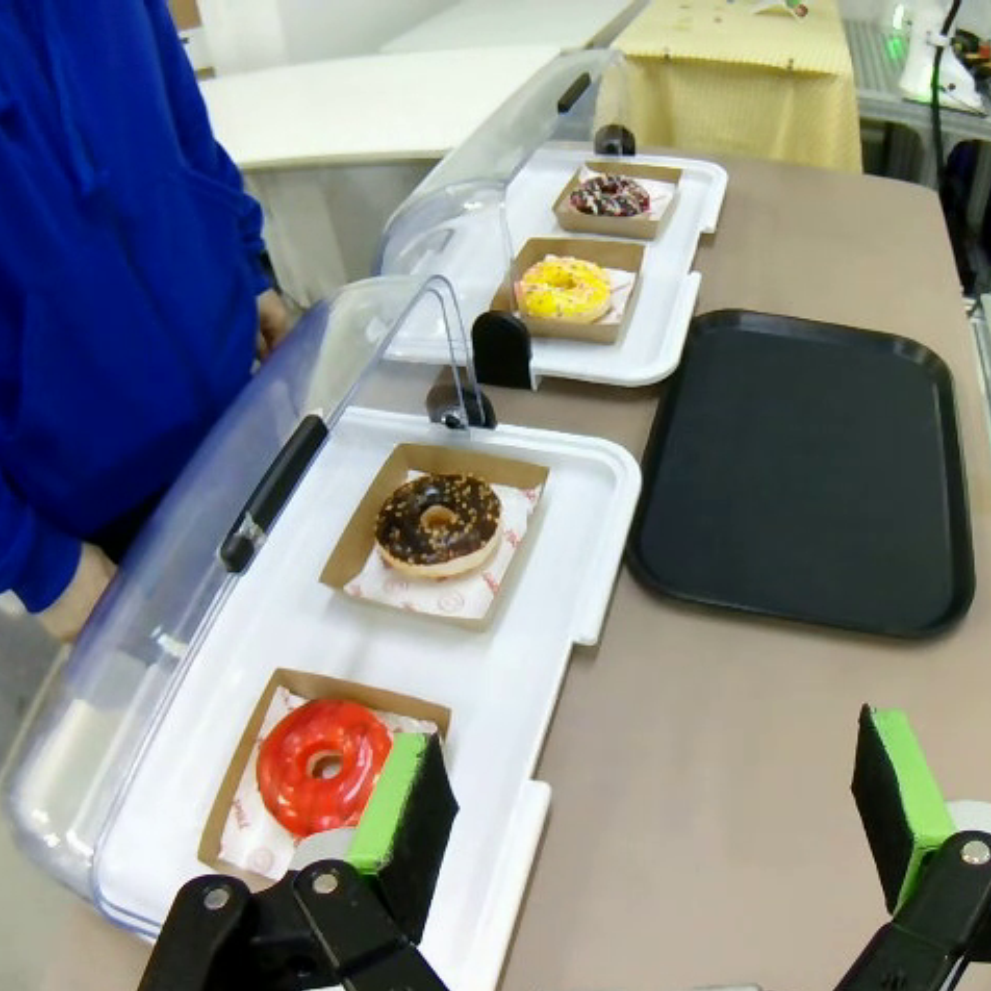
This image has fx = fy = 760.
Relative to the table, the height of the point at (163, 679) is 181 millimeters.
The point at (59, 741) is 178 millimeters above the table.
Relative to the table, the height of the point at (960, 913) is 359 millimeters.
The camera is 451 millimeters above the table.
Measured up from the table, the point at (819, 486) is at 0 millimeters.
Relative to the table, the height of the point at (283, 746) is 42 millimeters.
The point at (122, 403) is 102 millimeters above the table.
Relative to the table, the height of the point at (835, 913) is 0 millimeters.
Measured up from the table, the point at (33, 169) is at 318 millimeters.
